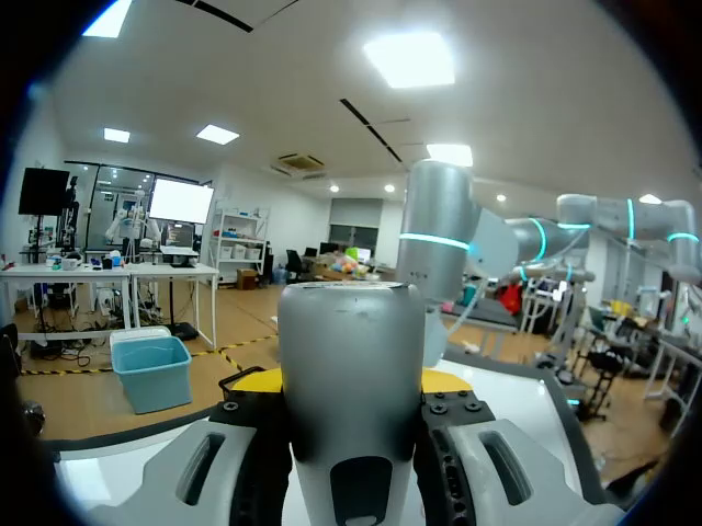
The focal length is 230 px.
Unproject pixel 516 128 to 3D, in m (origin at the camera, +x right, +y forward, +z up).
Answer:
(1.718, 1.703, 1.533)

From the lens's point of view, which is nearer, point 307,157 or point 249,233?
point 307,157

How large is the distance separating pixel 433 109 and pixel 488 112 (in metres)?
0.580

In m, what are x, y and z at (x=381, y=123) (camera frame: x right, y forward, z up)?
(0.295, 2.362, 1.765)

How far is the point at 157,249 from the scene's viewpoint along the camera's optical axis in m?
1.792

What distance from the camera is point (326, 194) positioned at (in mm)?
5726

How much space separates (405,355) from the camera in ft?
0.231

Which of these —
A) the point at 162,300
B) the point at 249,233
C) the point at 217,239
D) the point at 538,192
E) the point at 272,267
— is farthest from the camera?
the point at 272,267

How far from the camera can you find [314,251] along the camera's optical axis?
6.053m

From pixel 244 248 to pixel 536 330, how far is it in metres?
6.190

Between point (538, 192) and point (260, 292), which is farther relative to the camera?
point (260, 292)

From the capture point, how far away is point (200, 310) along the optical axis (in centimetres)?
259.6

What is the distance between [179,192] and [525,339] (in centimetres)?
510.5

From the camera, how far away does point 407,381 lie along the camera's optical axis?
0.071 m

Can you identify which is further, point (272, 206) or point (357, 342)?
point (272, 206)

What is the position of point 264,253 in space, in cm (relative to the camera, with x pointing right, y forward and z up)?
(-204.8, 491.6, 38.5)

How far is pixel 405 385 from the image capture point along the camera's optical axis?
0.070m

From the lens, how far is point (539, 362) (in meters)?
1.600

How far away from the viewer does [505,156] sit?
2.365m

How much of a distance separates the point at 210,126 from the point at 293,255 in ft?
11.794

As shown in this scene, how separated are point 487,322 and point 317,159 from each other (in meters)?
3.701

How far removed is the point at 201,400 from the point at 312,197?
5466mm

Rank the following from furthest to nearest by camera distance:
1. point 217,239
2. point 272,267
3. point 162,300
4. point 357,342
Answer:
point 272,267 > point 217,239 > point 162,300 > point 357,342
